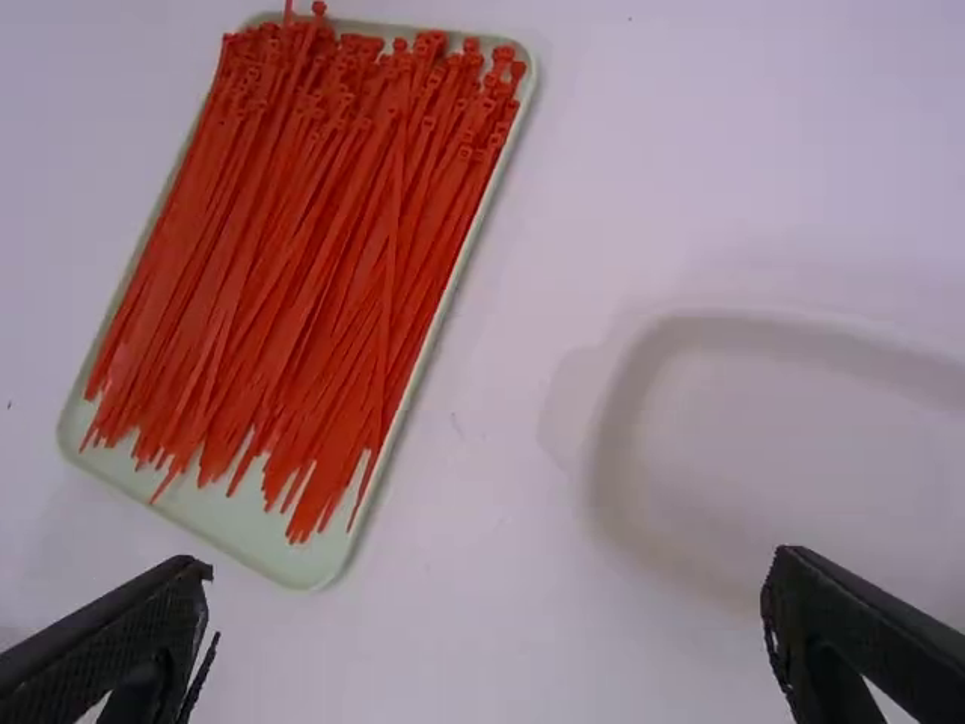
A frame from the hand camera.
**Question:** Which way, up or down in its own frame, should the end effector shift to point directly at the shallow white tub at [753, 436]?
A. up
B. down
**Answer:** B

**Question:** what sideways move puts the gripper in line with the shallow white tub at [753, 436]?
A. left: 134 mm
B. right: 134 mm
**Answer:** B

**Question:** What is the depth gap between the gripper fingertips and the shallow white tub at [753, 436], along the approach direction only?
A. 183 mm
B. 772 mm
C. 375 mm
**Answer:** A

